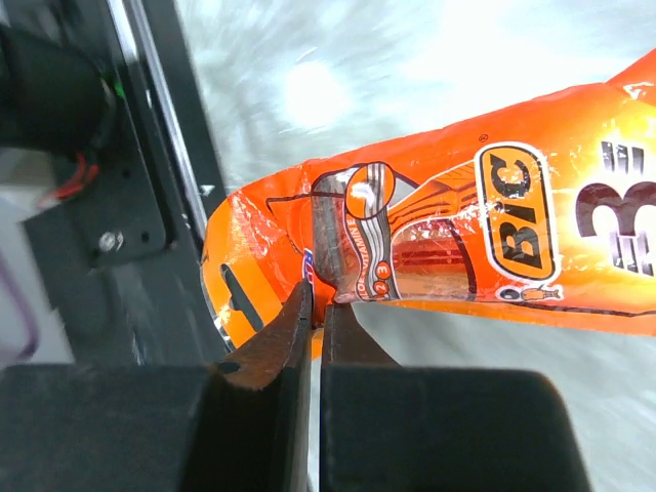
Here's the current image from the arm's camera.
The nearer to the camera, of pixel <321, 142> and pixel <409, 190>, is pixel <409, 190>.
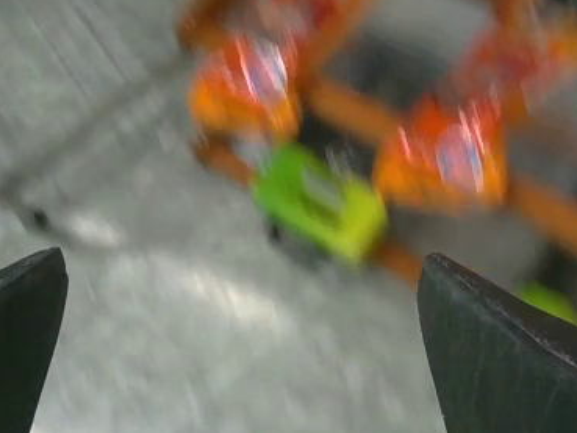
The nearer to the camera, of pixel <197, 335> and pixel <30, 418>, is pixel <30, 418>.
